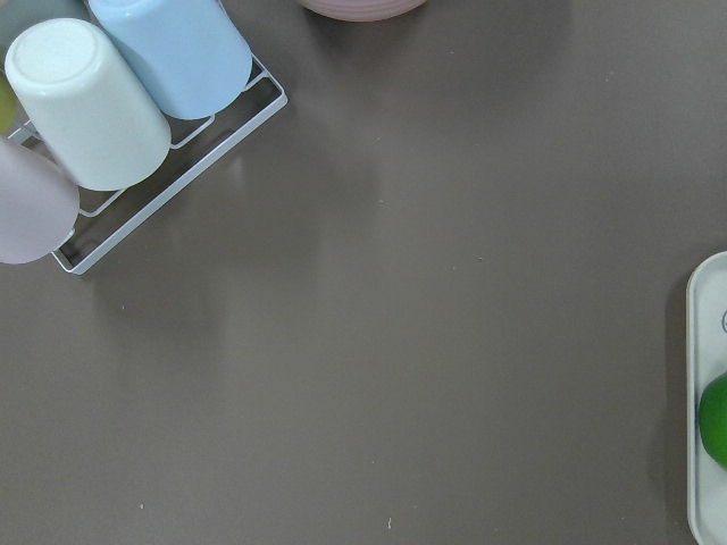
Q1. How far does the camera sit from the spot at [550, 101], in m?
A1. Around 0.421 m.

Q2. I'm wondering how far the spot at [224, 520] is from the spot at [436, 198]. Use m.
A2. Around 0.292 m.

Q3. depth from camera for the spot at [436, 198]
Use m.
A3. Around 0.416 m.

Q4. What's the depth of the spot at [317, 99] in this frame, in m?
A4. Around 0.436 m.

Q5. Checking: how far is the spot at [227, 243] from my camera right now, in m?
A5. Around 0.423 m.

